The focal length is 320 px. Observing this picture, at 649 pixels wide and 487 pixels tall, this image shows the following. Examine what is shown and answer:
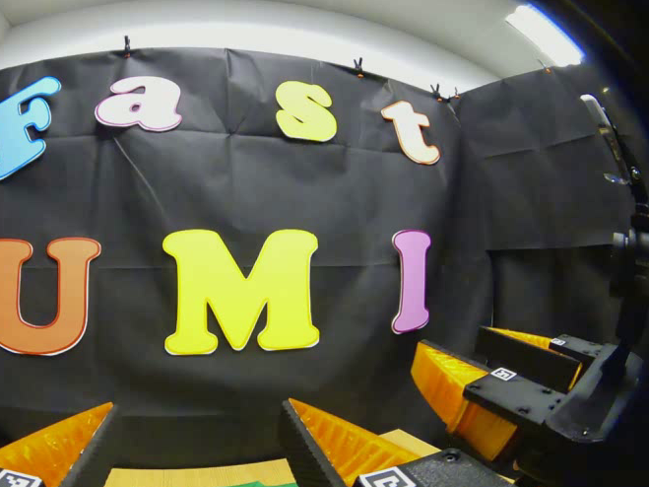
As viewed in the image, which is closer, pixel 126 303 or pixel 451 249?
pixel 126 303

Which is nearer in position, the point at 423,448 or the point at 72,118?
the point at 72,118

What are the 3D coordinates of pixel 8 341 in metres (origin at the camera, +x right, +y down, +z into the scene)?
(-0.612, 0.217, 0.358)

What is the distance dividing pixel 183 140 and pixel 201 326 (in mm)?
496

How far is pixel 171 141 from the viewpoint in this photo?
0.653 m

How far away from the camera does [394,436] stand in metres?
0.733

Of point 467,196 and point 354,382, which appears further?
point 467,196

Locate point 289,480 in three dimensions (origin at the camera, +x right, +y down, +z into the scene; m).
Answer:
(-0.016, 0.562, 0.497)

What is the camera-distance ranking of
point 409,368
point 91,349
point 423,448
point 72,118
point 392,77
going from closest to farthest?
point 91,349 → point 72,118 → point 423,448 → point 409,368 → point 392,77

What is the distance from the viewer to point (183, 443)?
1.619 ft

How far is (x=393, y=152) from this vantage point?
0.899 m

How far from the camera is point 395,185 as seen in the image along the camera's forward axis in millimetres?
861

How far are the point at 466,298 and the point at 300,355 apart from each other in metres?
0.605

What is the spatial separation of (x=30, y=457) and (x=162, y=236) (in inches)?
23.53

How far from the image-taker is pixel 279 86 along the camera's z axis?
2.715ft

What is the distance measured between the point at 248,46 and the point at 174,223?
78.0cm

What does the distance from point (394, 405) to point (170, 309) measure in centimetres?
68.1

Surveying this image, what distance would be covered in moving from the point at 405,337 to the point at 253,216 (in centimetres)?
52.8

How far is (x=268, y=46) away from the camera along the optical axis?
2.981ft

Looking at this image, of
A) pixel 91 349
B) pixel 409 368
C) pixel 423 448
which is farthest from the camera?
pixel 409 368

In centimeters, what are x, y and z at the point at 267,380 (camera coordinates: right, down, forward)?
(-10.5, 32.8, 60.6)

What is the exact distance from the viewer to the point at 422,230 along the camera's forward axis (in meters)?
0.884

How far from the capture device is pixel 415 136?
961 mm
